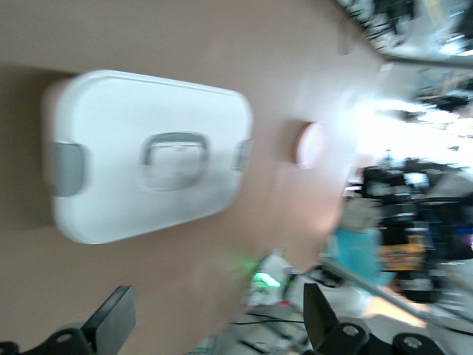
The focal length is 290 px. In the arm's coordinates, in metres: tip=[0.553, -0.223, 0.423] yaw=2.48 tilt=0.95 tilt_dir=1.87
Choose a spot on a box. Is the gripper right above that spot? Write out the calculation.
Box: at (148, 151)
Going straight down, the gripper lands at: (4, 121)
Gap right in the image ≈ 0.123 m
Gap up in the image ≈ -0.045 m
Image right, in the arm's axes = (cos(yaw), sin(yaw)) = (cos(2.48), sin(2.48)) = (-0.789, 0.614)
Image up, in the arm's axes = (-sin(yaw), cos(yaw)) = (-0.614, -0.789)
Move = gap right · image right + gap up · image up = 0.123 · (-0.789, 0.614) + (-0.045) · (-0.614, -0.789) = (-0.069, 0.111) m
New position = tip + move = (0.553, -0.223) + (-0.069, 0.111) = (0.484, -0.112) m
Length of the move = √((-0.069)² + 0.111²) = 0.131 m
Lined up (within 0.02 m)? 0.131 ≥ 0.02, so no
